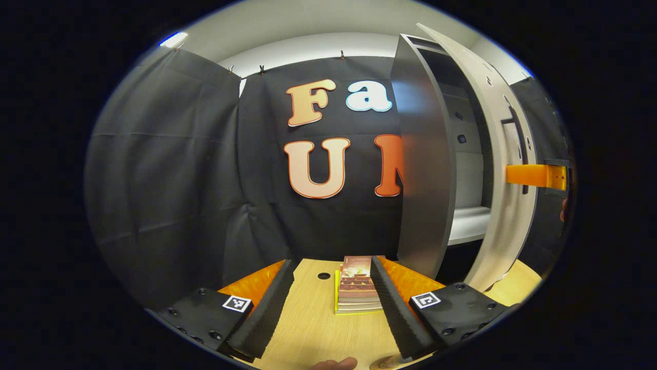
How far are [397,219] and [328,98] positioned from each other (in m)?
0.799

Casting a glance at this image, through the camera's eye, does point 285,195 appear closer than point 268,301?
No

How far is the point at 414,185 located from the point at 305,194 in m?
0.520

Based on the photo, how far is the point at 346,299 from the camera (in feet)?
1.198

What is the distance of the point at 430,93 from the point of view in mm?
246

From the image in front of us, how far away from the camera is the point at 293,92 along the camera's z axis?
796mm

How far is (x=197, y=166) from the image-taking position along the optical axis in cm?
56.2

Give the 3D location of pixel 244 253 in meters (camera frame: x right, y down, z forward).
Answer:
(-0.464, 0.425, 0.764)

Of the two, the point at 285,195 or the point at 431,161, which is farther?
the point at 285,195

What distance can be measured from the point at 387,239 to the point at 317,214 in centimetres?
38.8

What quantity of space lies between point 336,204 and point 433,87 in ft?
2.230

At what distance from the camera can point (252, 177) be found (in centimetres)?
82.5

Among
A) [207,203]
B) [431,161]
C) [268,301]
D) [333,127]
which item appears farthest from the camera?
[333,127]

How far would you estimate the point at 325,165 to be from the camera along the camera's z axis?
0.794 metres

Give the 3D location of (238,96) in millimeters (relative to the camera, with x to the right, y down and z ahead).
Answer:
(-574, -663, 796)

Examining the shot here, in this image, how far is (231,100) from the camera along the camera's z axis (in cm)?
74.1

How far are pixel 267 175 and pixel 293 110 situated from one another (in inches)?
17.10

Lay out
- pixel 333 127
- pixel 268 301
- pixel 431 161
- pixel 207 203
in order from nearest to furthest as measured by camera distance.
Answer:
pixel 268 301 → pixel 431 161 → pixel 207 203 → pixel 333 127

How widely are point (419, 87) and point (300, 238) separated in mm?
900

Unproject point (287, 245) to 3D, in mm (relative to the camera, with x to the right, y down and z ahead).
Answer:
(-235, 396, 889)

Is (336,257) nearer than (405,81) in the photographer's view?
No

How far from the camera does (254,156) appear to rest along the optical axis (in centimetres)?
82.5

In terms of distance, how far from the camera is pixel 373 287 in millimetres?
388
